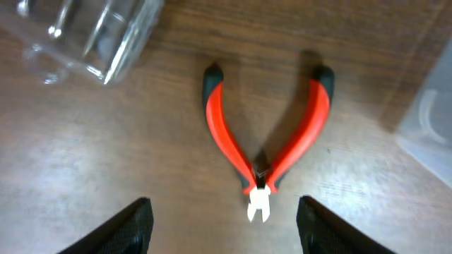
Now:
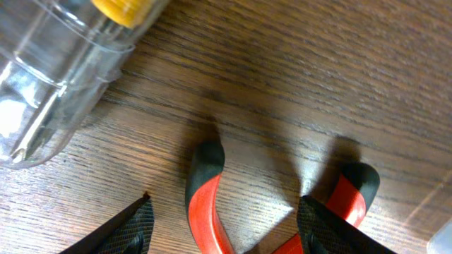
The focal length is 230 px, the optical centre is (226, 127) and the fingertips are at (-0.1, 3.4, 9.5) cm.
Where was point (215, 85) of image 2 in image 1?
[216, 26]
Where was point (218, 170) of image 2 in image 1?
[219, 79]
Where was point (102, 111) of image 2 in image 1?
[147, 55]
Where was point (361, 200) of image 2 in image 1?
[323, 89]
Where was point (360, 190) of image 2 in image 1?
[320, 80]
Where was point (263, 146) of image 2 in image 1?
[254, 66]
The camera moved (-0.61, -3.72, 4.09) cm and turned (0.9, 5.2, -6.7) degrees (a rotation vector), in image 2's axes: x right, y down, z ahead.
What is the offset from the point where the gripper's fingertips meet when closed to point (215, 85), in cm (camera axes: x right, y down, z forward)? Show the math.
Same point in image 1: (216, 26)
Lens distortion: small
Corrected for the turn = (216, 26) rotated by (-0.9, -5.2, 6.7) degrees = (207, 28)
Parallax in y = 28 - 85 = -57 px
Pixels from centre = 28 - 127 = -99 px
Depth = (focal length * move down - pixels from centre * move ahead) / parallax = (230 * (-3.72) - (-99) * 4.09) / (-57) = (-855.6 - (-404.91)) / (-57) = -450.69 / (-57) = 7.9 cm
Right of the camera = (x - centre x) * depth / focal length = (215 - 226) * 7.9 / 230 = -0.4 cm
Down from the camera = (y - centre y) * depth / focal length = (85 - 127) * 7.9 / 230 = -1.4 cm
Offset = (right, down, depth) - fingertips = (-0.4, -1.4, 7.9) - (-0.1, 3.4, 9.5) = (-0.3, -4.8, -1.6) cm
Between the fingers? no
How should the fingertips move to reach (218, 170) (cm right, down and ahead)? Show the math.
Same point in image 1: (219, 79)
Lens distortion: small
Corrected for the turn = (219, 79) rotated by (-0.9, -5.2, 6.7) degrees = (204, 81)
Parallax in y = 81 - 170 = -89 px
Pixels from centre = 81 - 127 = -46 px
Depth = (focal length * move down - pixels from centre * move ahead) / parallax = (230 * (-3.72) - (-46) * 4.09) / (-89) = (-855.6 - (-188.14)) / (-89) = -667.46 / (-89) = 7.5 cm
Right of the camera = (x - centre x) * depth / focal length = (218 - 226) * 7.5 / 230 = -0.3 cm
Down from the camera = (y - centre y) * depth / focal length = (170 - 127) * 7.5 / 230 = 1.4 cm
Offset = (right, down, depth) - fingertips = (-0.3, 1.4, 7.5) - (-0.1, 3.4, 9.5) = (-0.2, -2.0, -2.0) cm
Between the fingers? no
